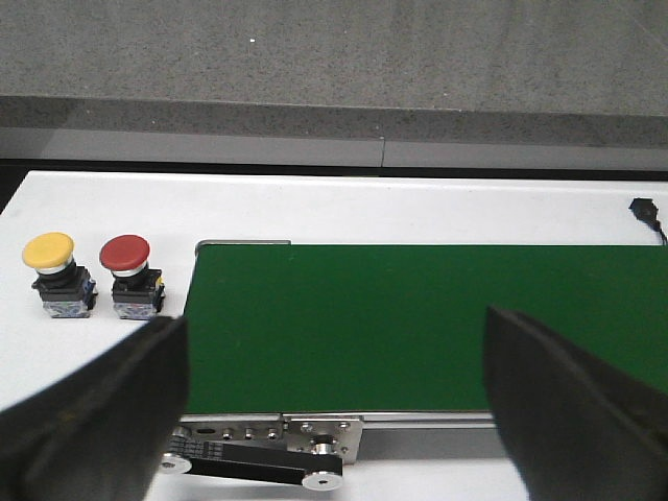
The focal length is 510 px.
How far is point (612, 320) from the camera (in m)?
0.390
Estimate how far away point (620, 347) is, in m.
0.373
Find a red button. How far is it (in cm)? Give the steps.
Pixel: (123, 253)
Endpoints: (100, 253), (148, 253)
Span in pixels = 148 − 100 = 48 px
Actual span ≈ 3.7 cm
Depth = focal length × actual span / span in pixels = 510 × 3.7 / 48 = 39.3 cm
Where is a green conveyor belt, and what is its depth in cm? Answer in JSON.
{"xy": [303, 328], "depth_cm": 37.4}
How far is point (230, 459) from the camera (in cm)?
31.1
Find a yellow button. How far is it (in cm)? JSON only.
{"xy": [47, 251], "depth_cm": 41.4}
